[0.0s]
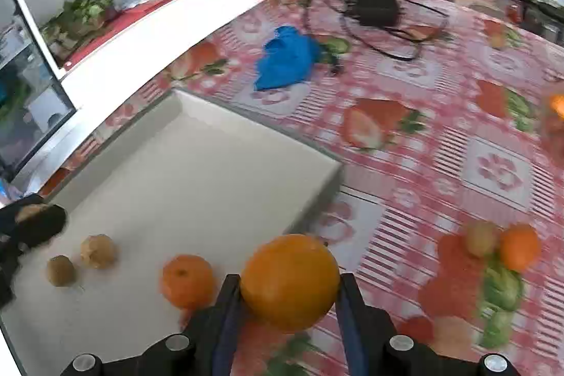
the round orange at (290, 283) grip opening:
1.3 inches.
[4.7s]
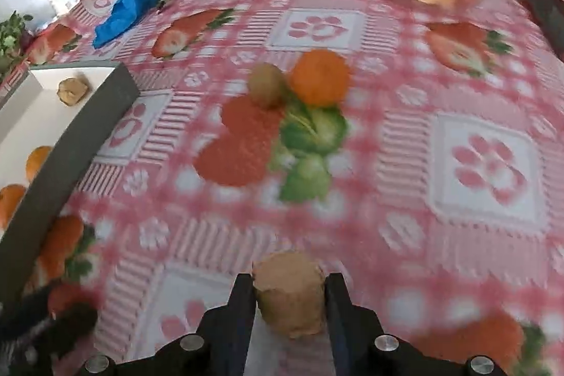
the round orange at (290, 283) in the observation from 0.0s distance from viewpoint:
3.9 inches.
